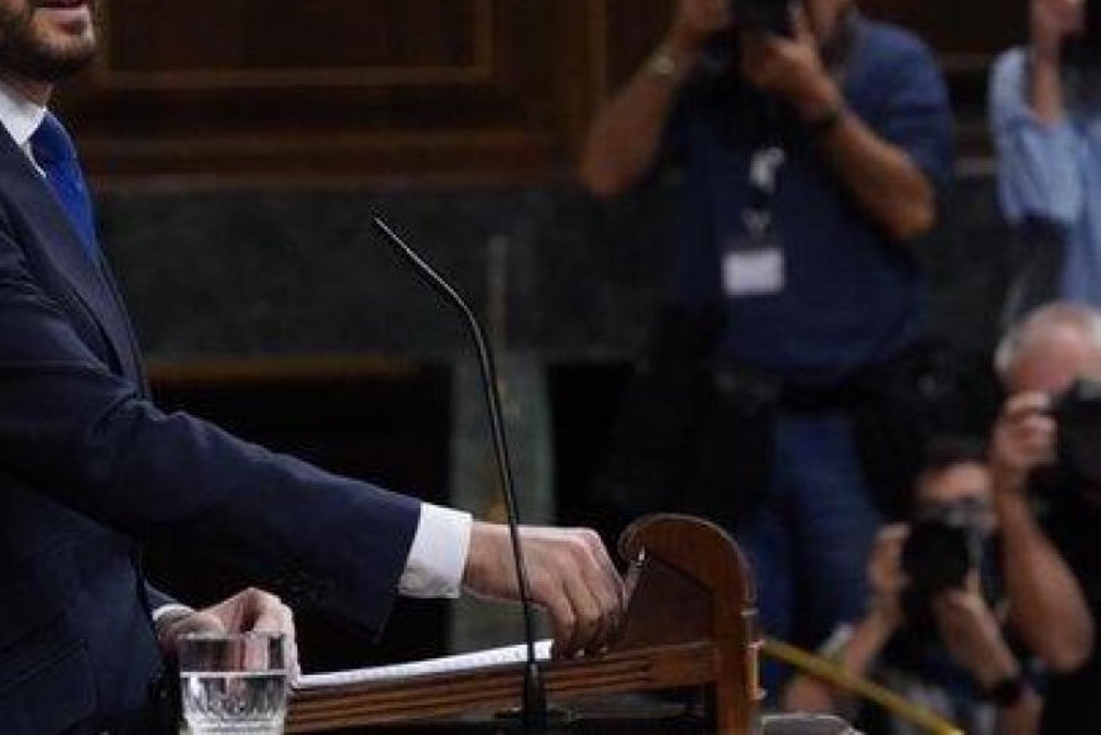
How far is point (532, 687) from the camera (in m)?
4.992
